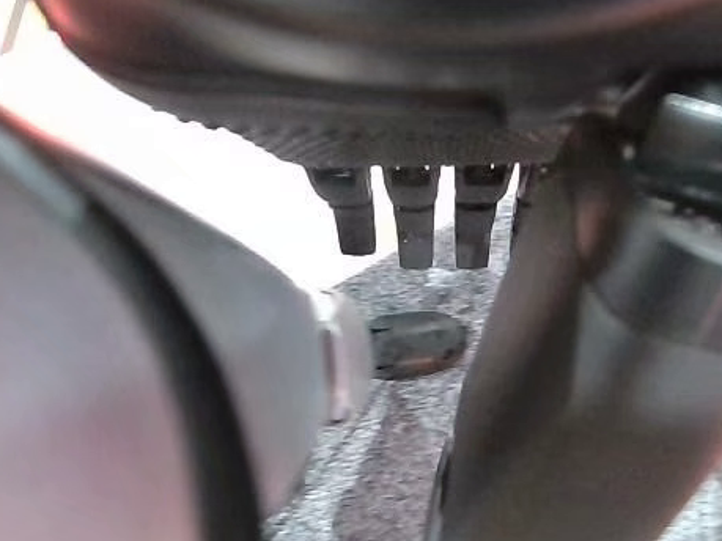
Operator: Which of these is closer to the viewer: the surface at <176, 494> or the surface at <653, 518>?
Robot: The surface at <653, 518>.
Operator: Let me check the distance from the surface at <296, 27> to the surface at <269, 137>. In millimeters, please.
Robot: ~22 mm.
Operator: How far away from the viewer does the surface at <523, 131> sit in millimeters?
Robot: ~63 mm.
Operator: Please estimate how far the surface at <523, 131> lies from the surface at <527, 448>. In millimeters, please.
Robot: ~46 mm.
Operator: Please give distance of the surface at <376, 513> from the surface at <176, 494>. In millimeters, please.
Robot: ~427 mm.
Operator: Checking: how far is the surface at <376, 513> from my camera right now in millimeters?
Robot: ~500 mm.
